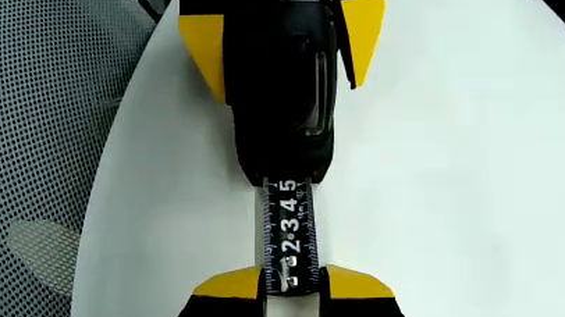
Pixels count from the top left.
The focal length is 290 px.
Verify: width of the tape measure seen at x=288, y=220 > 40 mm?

no

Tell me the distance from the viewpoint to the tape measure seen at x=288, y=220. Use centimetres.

12.8

